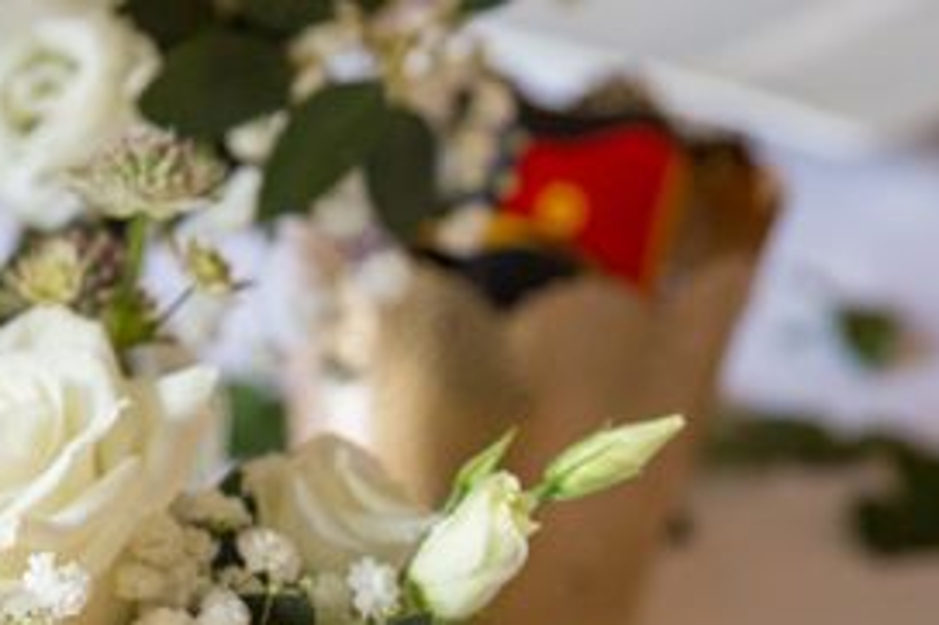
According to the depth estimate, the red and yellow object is 39 inches from the camera.
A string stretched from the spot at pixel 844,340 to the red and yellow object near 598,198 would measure 7 inches.
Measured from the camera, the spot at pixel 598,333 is 38 inches away.
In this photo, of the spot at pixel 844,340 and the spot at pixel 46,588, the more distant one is the spot at pixel 844,340.
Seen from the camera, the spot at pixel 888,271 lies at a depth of 46 inches.
